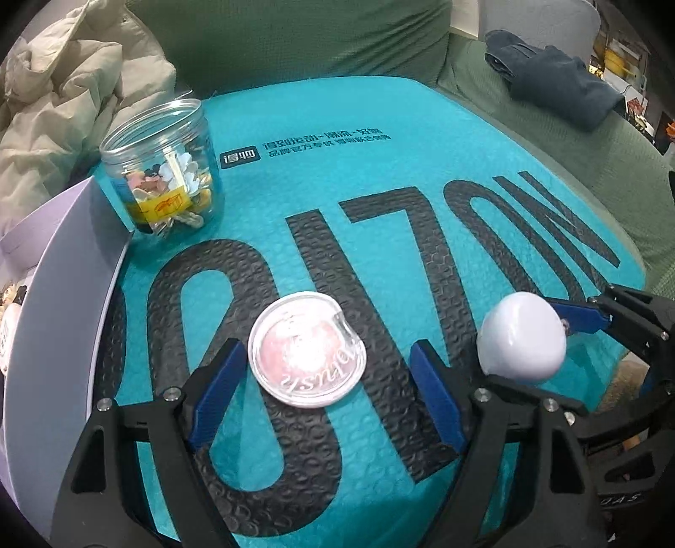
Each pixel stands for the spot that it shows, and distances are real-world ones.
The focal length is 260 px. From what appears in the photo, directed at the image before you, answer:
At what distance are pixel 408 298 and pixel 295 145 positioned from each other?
0.187m

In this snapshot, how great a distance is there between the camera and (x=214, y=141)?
24.8cm

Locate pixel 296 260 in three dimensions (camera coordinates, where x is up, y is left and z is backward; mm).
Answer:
(6, 19, -150)

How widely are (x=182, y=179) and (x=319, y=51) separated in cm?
50.6

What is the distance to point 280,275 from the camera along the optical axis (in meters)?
0.144

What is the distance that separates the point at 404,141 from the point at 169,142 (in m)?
0.234

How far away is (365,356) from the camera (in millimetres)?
112

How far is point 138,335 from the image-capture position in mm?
114

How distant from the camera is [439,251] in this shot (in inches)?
6.21

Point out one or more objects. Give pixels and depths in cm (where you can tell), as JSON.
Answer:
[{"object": "clear round compact", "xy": [307, 349]}, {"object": "teal bubble mailer", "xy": [380, 177], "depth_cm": 20.3}, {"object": "open lilac box", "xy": [63, 304]}]

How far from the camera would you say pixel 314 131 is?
0.845 feet

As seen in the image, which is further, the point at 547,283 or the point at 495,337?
the point at 547,283

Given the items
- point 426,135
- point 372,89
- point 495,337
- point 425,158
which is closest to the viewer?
point 495,337

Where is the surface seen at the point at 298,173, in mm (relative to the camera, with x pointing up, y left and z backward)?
(80, 26, -204)

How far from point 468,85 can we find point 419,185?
1.957 ft

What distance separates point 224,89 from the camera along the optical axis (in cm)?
39.8

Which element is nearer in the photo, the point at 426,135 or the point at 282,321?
the point at 282,321

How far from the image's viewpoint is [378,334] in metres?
0.124
